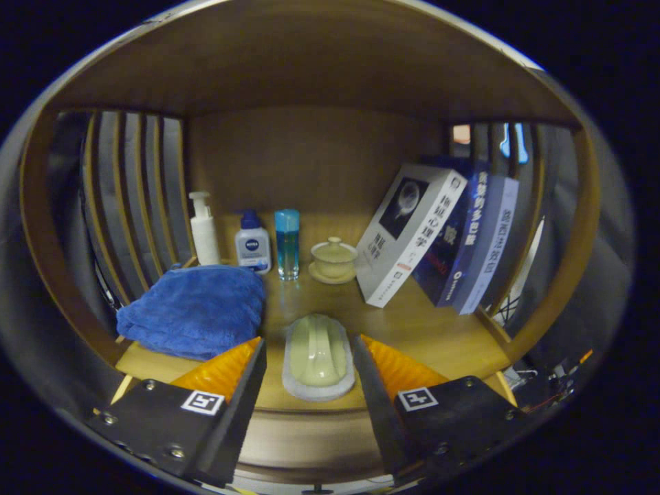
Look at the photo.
closer one (the grey mat at pixel [319, 393], pixel [207, 144]) = The grey mat at pixel [319, 393]
camera range to the white pump bottle at pixel [203, 227] = 35.5 cm
pixel [501, 302] or pixel [182, 238] in front = Pixel [501, 302]
viewer distance to the saucer at pixel [335, 280] = 39.0 cm
Distance (the saucer at pixel [335, 280], pixel [477, 219]) = 26.0 cm
additional distance pixel [177, 122] beyond pixel [421, 381] = 21.1 cm
pixel [217, 113] to pixel [477, 219] depth separation = 5.4 cm
